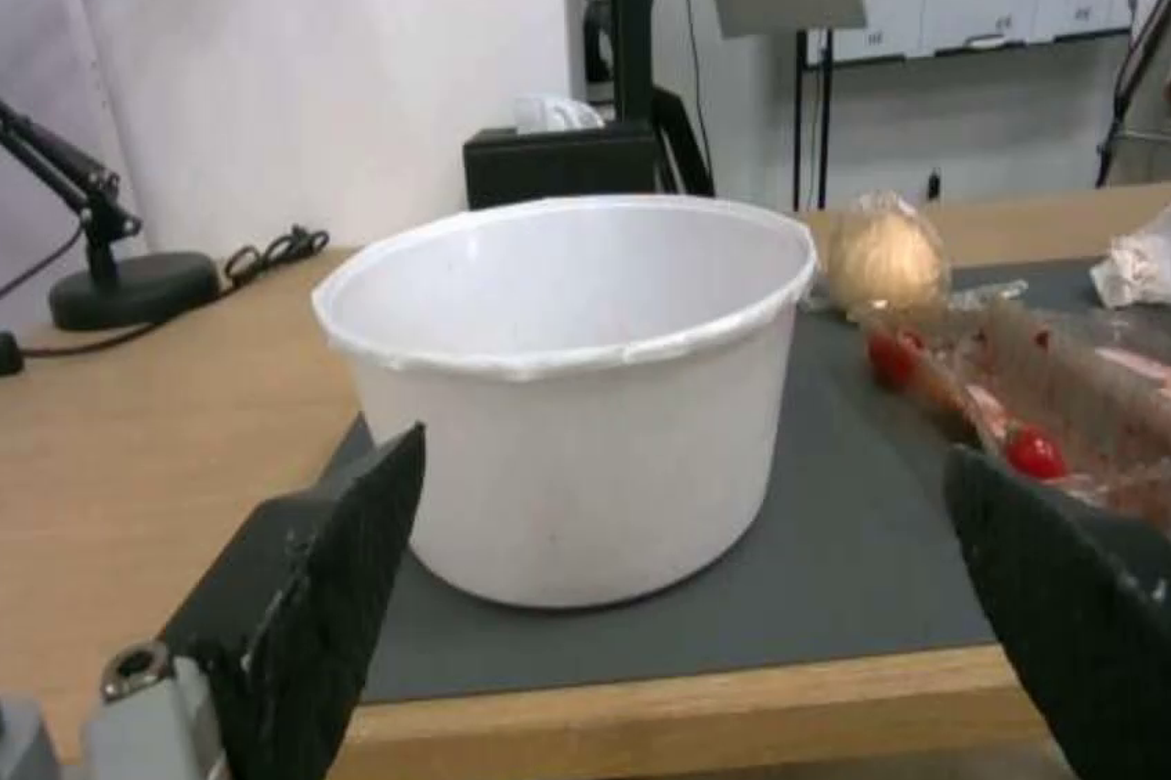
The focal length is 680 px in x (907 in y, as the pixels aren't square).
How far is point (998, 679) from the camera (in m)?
0.253
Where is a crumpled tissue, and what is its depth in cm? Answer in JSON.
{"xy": [1152, 255], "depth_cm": 50.0}
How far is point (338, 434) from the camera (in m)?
0.430
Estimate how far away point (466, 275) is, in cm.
39.9
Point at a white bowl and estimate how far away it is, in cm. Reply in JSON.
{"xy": [574, 382], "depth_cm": 23.6}
